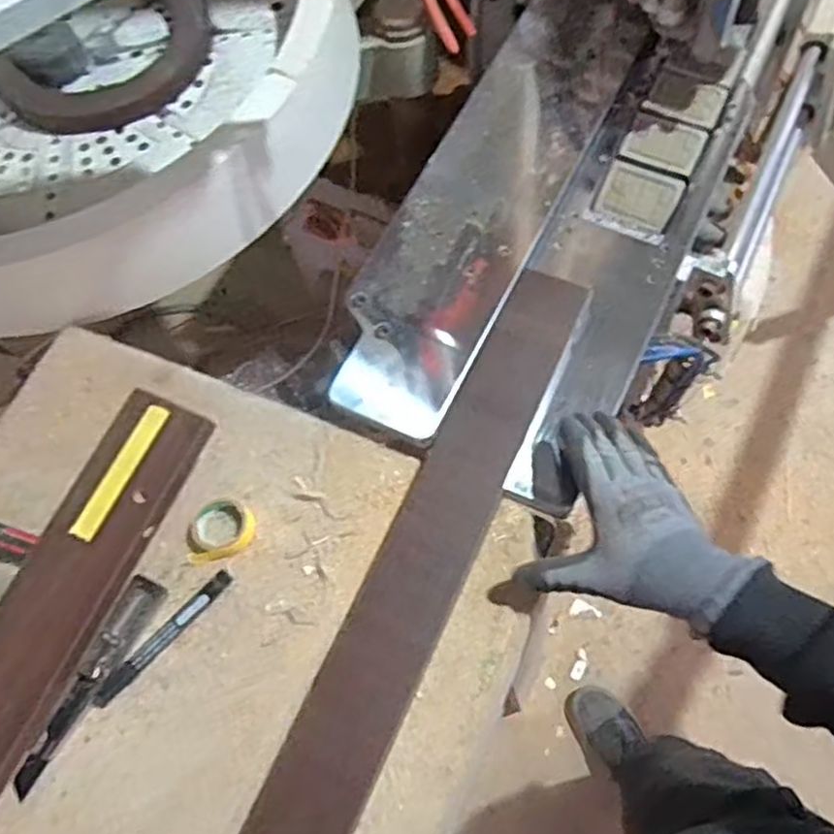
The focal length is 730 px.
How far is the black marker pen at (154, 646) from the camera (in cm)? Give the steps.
Edges: (93, 704), (230, 575)
True size parallel to the image plane ≈ 14.9 cm
Size in the image = √((230 - 93)² + (704 - 575)²) = 188 px
Depth = focal length × true size / size in the image = 730 × 14.9 / 188 = 57.9 cm
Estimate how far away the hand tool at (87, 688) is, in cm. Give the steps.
Edges: (153, 581), (15, 795)
True size parallel to the image plane ≈ 20.0 cm
Size in the image = √((153 - 15)² + (795 - 581)²) = 255 px
Depth = focal length × true size / size in the image = 730 × 20.0 / 255 = 57.3 cm
